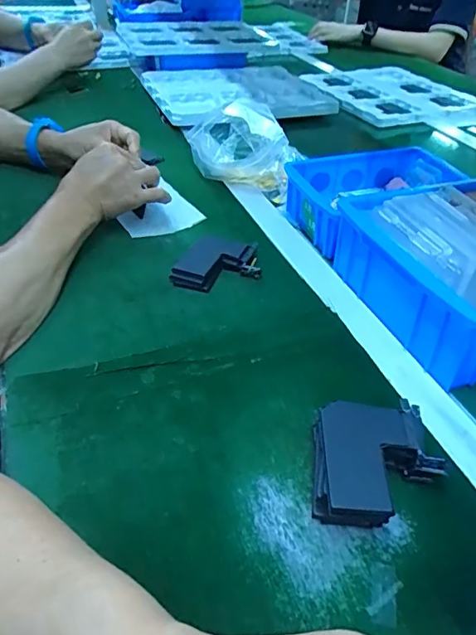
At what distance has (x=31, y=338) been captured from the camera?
42.7 centimetres

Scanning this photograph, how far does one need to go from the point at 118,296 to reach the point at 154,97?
2.085 feet

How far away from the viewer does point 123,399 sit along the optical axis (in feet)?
1.250

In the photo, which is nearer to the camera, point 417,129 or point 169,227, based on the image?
point 169,227

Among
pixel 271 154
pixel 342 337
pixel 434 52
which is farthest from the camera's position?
pixel 434 52

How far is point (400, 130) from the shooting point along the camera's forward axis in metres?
0.964

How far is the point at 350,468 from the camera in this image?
30.3 centimetres

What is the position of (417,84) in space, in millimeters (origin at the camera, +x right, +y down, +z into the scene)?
(425, -553, 1165)

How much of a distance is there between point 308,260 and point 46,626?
43.4 centimetres

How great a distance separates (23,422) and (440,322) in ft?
1.074

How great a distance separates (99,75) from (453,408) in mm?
1071

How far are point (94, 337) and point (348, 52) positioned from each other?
146.1 centimetres

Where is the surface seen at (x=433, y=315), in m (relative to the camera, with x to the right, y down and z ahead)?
(0.157, -0.002, 0.396)

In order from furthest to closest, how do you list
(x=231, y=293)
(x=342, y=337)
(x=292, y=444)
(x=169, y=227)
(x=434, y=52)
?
(x=434, y=52) → (x=169, y=227) → (x=231, y=293) → (x=342, y=337) → (x=292, y=444)

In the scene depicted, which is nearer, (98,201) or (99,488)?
(99,488)

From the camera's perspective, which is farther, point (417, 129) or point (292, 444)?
point (417, 129)

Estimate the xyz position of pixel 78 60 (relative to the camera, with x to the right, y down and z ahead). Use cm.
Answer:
(-33.1, -53.4, 102.0)

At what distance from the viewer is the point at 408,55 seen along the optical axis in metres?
1.547

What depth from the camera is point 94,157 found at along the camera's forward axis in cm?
54.0

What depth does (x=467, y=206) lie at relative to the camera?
479mm

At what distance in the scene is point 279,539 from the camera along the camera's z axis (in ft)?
0.995

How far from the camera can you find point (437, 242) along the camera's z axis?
437 millimetres

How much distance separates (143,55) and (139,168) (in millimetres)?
747
